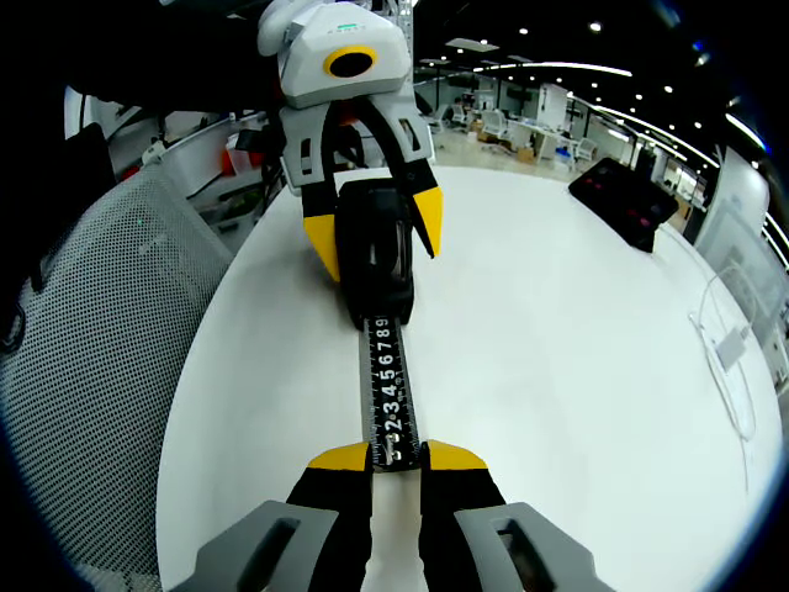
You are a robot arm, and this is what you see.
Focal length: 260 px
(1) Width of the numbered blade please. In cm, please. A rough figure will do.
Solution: Around 2 centimetres.
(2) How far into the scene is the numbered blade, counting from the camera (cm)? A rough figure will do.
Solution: Around 12 centimetres.
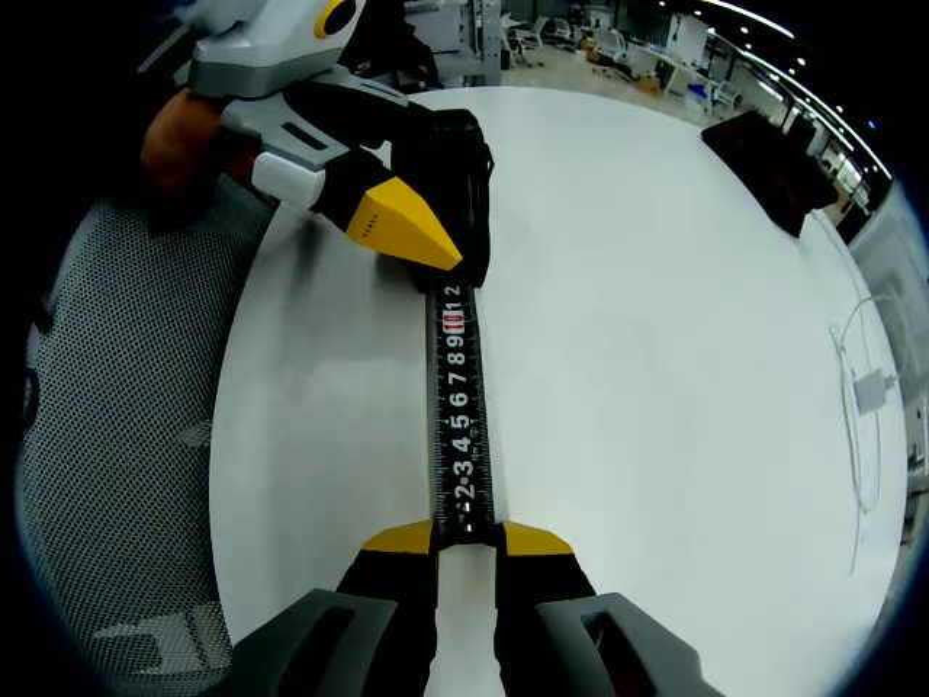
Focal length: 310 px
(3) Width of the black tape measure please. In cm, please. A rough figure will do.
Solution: Around 2 centimetres.
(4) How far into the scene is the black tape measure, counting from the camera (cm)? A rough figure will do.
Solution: Around 11 centimetres.
